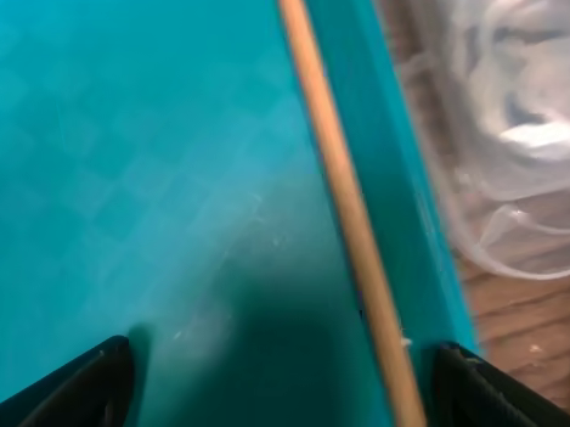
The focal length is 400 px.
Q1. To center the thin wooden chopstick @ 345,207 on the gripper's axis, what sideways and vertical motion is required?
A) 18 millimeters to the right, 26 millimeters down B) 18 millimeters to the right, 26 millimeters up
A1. B

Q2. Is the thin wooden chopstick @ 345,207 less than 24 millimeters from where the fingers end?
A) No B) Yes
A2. A

